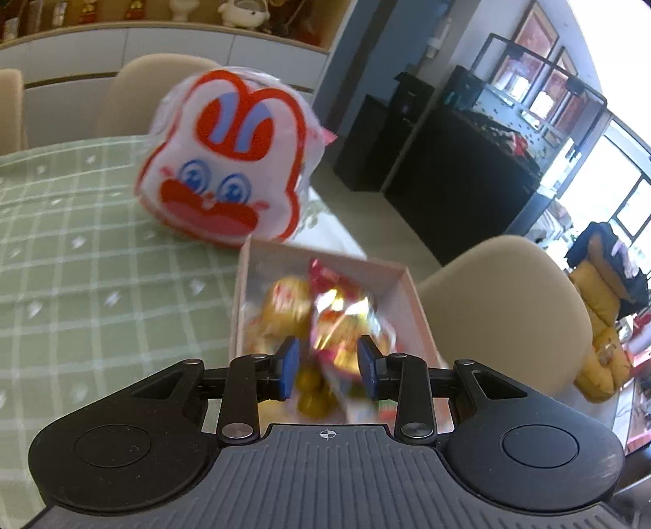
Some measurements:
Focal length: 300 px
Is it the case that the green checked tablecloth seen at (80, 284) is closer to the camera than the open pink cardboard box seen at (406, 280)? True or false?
true

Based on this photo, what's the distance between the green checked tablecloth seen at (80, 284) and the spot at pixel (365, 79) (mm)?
About 3052 mm.

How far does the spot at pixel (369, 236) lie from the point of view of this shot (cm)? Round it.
Depth: 202 cm.

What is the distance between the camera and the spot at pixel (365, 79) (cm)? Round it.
The depth is 257 cm.

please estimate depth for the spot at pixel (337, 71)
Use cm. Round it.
It's 270 cm away.

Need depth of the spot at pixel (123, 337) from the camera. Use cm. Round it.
Looks like 24 cm.

